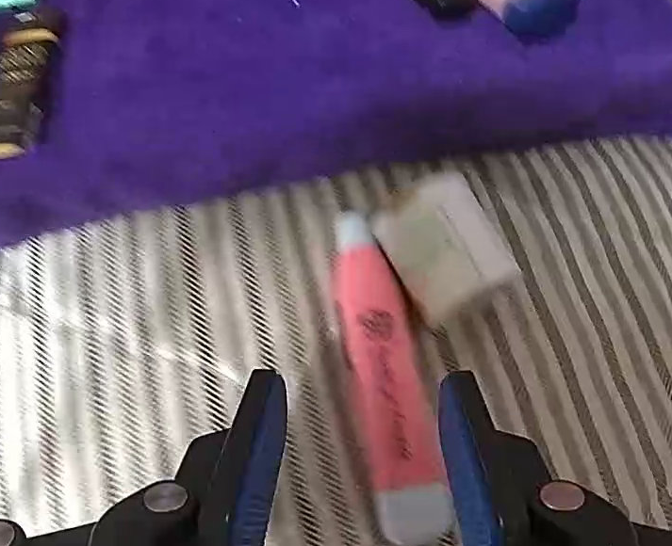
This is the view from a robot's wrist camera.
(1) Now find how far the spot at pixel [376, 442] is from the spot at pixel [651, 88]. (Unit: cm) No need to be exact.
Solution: 14 cm.
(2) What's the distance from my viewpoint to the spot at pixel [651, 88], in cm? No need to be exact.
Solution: 16 cm.
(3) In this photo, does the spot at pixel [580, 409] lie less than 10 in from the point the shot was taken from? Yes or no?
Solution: Yes.
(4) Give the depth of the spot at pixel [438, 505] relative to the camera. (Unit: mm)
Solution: 126 mm.
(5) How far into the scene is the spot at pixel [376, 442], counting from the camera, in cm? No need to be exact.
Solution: 13 cm.
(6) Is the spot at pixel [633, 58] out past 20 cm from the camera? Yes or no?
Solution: No.
